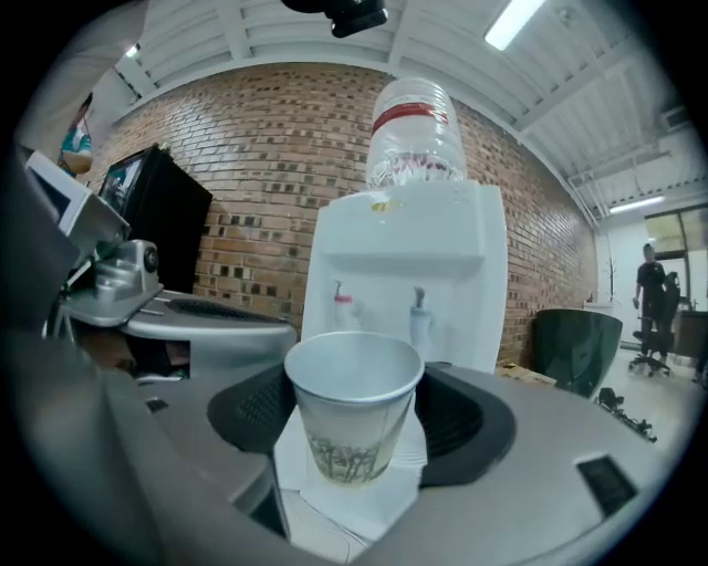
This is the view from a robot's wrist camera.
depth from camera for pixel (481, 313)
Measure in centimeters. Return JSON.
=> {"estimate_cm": 15.9}
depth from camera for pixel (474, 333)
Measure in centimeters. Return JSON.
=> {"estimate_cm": 16.3}
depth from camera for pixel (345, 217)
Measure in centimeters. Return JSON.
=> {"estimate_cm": 26.4}
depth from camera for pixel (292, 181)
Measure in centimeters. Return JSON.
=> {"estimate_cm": 69.7}
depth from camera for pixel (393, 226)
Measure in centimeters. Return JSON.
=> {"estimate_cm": 21.8}
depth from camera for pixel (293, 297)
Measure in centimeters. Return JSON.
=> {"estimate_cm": 68.5}
